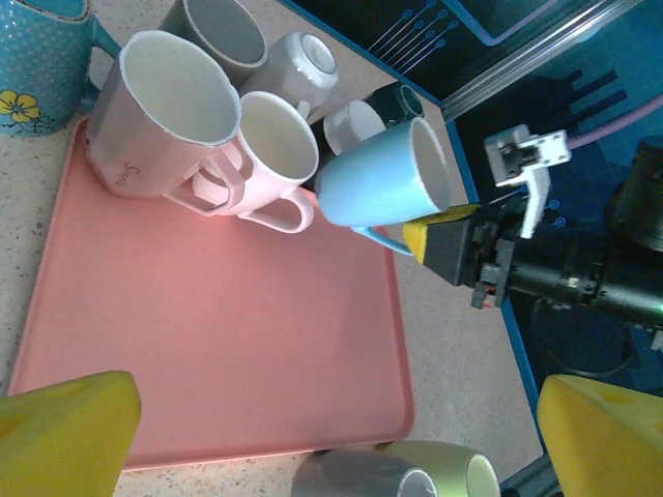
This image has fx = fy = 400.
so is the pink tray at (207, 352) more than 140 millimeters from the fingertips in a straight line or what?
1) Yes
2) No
1)
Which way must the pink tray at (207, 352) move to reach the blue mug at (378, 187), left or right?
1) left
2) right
2)
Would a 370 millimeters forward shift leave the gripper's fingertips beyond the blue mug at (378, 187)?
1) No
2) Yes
2)
